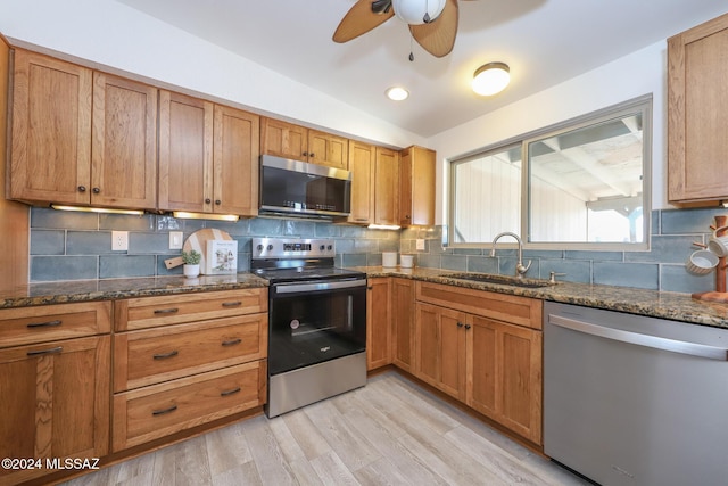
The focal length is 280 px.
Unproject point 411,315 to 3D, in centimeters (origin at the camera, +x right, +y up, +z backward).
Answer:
(40, -61, -233)

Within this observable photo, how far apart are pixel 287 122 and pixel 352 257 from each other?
1.42 metres

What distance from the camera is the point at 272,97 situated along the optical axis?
82.4 inches

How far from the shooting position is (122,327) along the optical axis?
142cm

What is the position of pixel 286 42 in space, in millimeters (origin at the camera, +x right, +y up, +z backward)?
(-500, 1284, -1775)

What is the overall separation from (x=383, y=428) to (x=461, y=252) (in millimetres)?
1654

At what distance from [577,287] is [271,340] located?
1.98 m

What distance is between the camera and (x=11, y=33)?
1345 mm

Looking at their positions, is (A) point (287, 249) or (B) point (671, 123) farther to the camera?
(A) point (287, 249)

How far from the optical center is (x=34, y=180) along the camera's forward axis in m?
1.45

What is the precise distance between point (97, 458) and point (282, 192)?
179cm

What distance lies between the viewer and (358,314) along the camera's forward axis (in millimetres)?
2242

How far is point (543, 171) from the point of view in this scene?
88.8 inches

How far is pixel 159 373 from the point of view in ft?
4.96

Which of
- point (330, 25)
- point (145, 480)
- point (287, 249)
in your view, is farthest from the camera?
point (287, 249)

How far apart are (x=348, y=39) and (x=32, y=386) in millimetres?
2177

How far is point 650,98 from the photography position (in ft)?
5.42

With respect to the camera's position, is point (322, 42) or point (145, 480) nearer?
point (145, 480)

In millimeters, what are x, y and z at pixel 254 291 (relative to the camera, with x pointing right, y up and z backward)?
(-713, -318, -1799)

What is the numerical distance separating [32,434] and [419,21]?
2.47 metres

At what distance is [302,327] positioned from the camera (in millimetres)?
1984

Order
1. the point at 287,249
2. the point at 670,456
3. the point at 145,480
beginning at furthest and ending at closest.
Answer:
the point at 287,249 → the point at 145,480 → the point at 670,456

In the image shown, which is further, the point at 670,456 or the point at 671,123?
the point at 671,123
